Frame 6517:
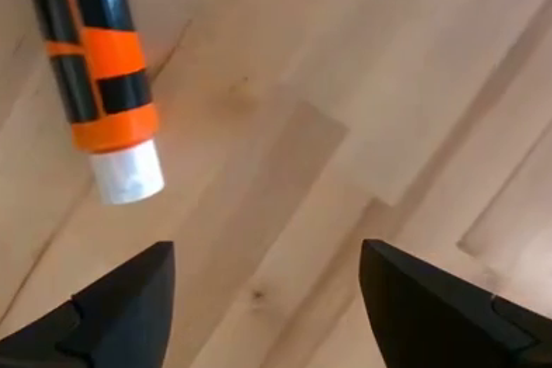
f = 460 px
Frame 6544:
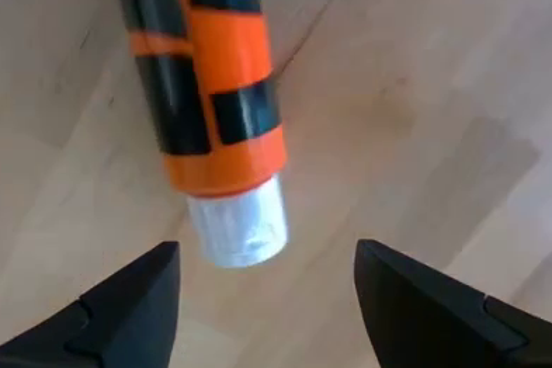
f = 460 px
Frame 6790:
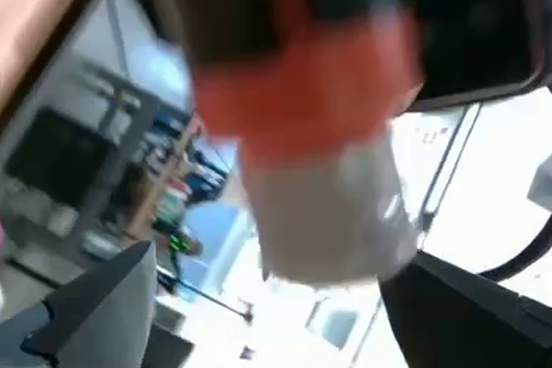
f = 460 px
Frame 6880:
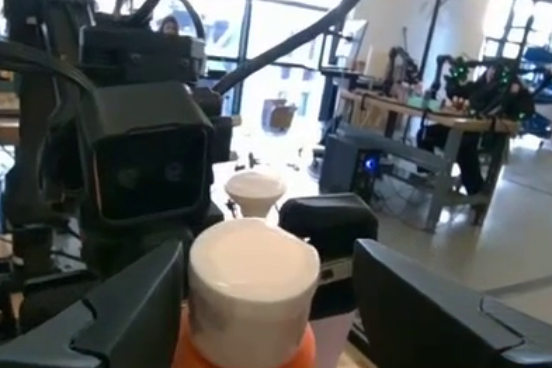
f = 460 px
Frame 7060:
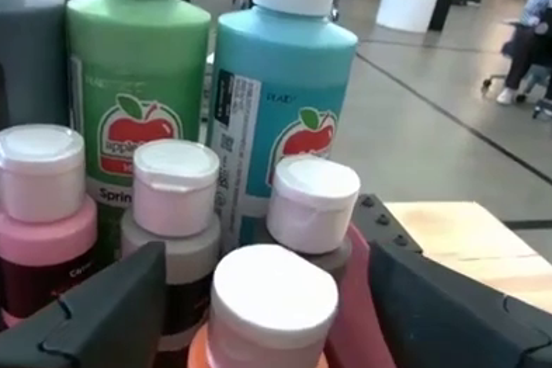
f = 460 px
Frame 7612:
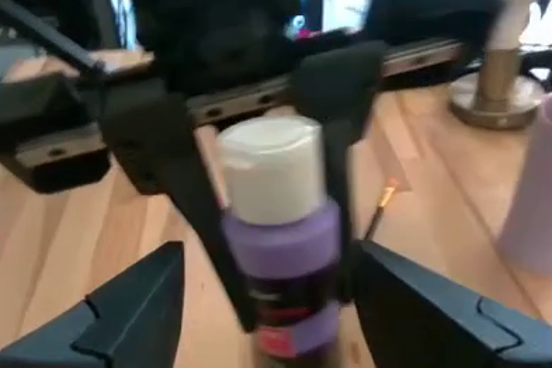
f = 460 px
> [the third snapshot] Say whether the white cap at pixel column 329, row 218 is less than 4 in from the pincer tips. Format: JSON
{"estimate": true}
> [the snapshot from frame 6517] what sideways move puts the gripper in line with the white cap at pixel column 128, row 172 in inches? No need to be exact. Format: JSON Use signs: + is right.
{"right_in": -2}
